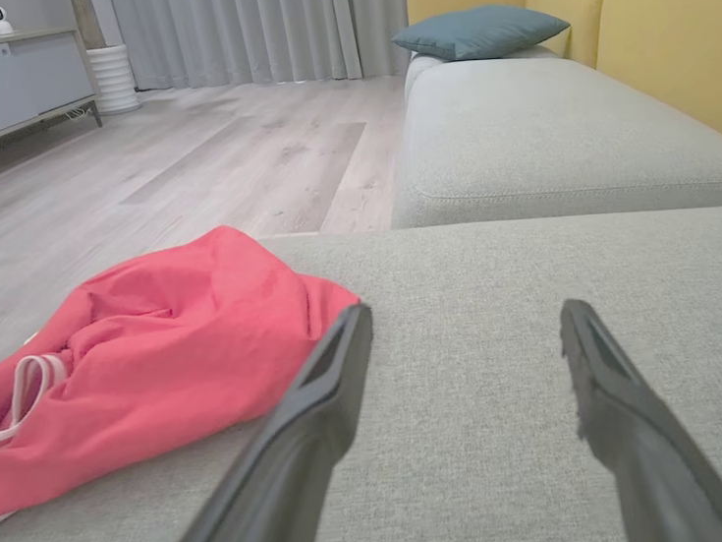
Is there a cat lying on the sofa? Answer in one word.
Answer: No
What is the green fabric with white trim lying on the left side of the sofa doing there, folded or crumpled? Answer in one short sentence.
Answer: The fabric is pinkish red, not green, and it is crumpled.
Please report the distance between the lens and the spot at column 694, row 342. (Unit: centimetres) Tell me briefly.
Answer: Close to 25.6 centimetres.
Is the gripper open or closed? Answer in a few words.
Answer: It is open.
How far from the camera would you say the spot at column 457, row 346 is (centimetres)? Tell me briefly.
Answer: 29.8 centimetres from the camera.
